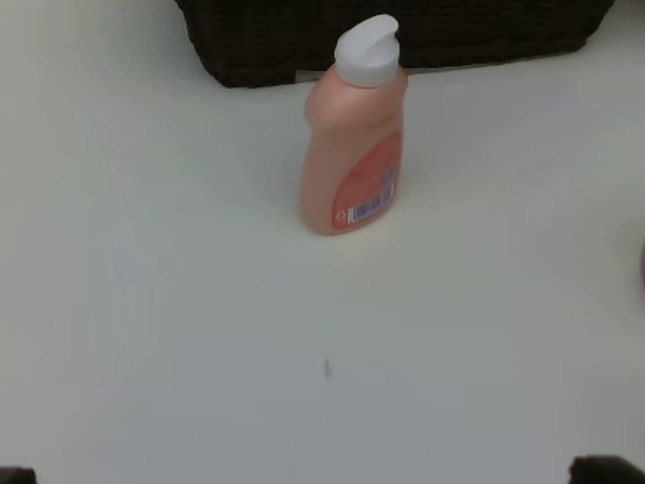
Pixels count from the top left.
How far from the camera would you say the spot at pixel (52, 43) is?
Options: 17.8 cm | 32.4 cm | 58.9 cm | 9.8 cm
58.9 cm
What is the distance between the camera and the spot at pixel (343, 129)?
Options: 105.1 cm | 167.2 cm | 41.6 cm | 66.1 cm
41.6 cm
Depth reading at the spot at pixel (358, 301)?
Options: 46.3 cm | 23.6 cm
46.3 cm
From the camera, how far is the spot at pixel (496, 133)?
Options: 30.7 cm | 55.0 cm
55.0 cm
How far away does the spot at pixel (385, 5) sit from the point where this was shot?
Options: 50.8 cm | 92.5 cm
50.8 cm
